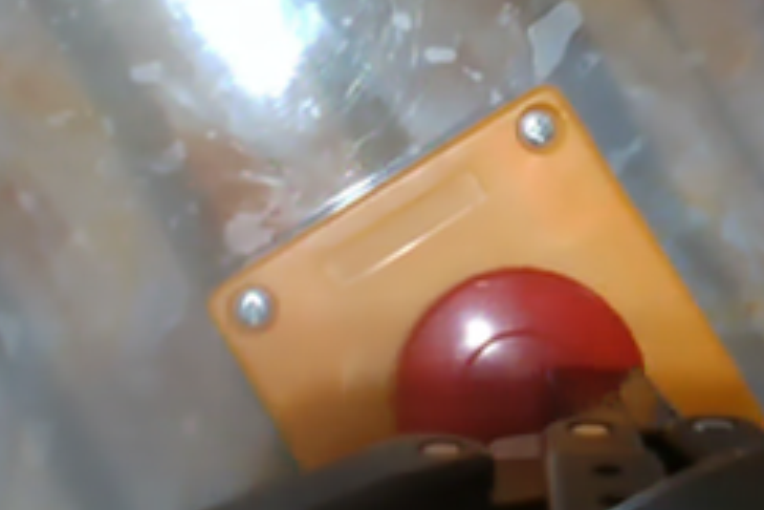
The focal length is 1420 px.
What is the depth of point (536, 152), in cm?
24.6
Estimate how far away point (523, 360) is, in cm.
20.5
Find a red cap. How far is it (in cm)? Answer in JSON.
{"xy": [520, 347], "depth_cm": 20.6}
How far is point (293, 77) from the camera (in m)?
0.31
